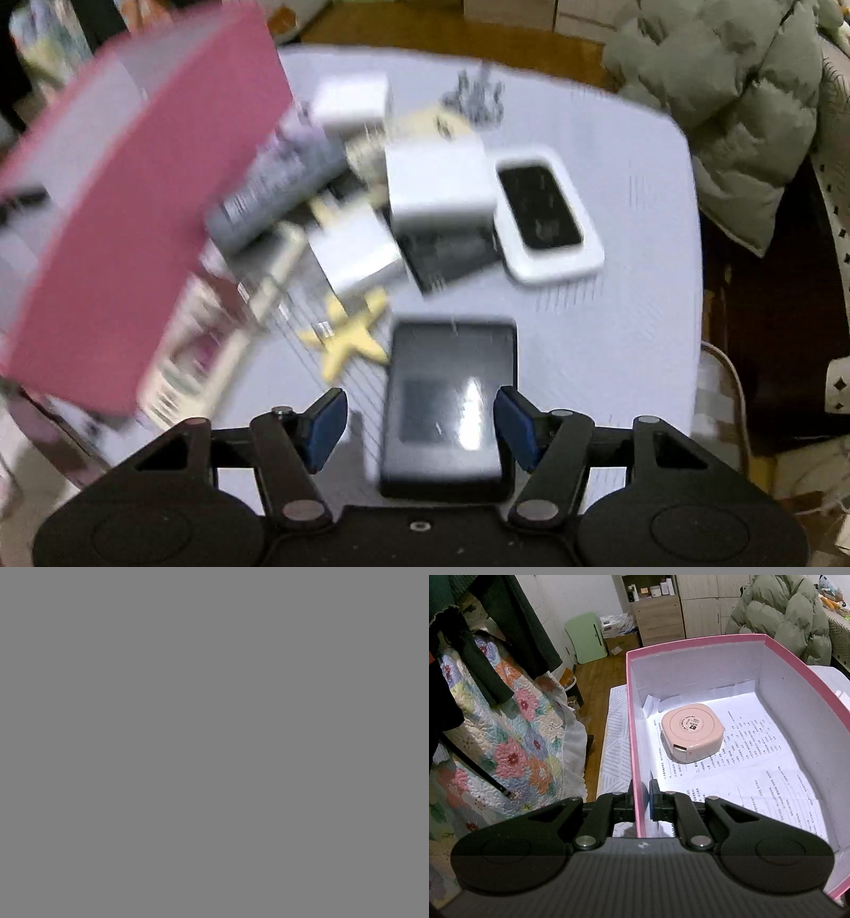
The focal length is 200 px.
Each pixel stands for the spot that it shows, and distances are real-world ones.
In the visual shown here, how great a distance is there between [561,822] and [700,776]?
17.4 centimetres

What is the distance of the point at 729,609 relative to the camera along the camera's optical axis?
4.840 feet

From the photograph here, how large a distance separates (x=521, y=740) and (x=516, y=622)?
481 millimetres

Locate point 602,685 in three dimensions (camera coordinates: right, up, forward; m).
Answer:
(-0.351, 0.473, 1.735)

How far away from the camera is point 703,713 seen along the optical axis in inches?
9.44

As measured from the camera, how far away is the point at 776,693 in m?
0.220

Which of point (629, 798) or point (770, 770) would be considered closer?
point (629, 798)

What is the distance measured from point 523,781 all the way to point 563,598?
77.09 inches

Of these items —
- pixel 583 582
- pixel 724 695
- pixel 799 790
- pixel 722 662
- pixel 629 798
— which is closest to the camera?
pixel 629 798

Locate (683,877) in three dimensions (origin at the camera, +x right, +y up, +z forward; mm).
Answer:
(12, -39, 44)

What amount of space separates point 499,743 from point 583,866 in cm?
67.0

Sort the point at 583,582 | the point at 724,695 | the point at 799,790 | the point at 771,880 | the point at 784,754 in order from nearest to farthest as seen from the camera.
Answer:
the point at 771,880 < the point at 799,790 < the point at 784,754 < the point at 724,695 < the point at 583,582

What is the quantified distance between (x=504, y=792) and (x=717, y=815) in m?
0.731

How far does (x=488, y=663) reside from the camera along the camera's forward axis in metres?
0.563

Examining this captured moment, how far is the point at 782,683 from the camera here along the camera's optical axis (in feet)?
0.649

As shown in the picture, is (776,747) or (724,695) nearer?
(776,747)

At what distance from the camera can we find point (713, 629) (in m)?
1.661

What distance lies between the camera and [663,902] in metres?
0.036

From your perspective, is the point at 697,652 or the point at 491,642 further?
the point at 491,642

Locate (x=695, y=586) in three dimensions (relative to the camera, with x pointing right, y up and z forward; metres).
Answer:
(0.487, 1.359, 1.340)

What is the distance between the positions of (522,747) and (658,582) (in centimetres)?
181.6

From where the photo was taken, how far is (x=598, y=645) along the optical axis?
204.4 centimetres

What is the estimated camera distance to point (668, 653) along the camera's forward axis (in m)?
0.232
